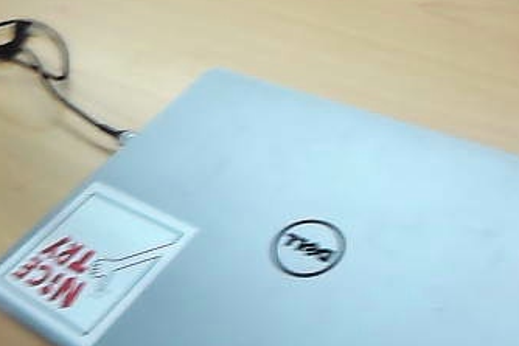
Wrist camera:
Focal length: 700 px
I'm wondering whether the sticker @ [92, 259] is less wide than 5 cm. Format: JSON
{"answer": false}
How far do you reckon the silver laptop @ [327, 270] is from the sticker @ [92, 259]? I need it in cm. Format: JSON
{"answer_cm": 13.5}
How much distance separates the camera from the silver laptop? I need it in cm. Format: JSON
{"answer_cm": 37.3}
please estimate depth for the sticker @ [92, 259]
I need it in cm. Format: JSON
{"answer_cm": 40.5}
